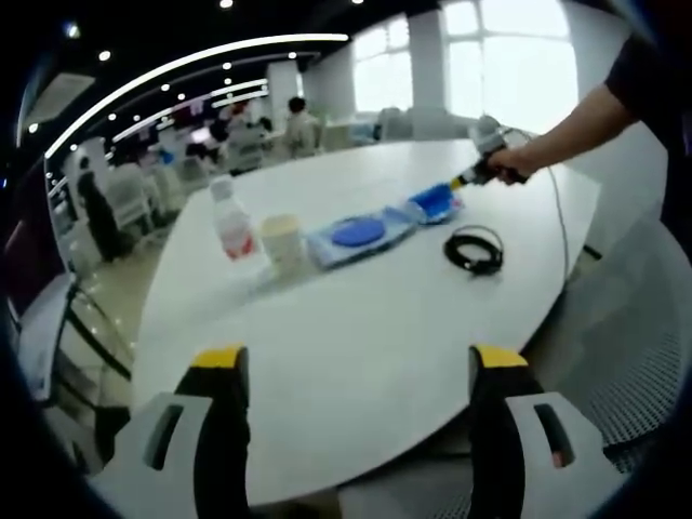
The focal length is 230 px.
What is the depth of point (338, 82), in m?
3.94
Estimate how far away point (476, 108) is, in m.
2.03
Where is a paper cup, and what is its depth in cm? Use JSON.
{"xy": [279, 231], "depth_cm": 31.6}
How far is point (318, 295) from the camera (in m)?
0.32
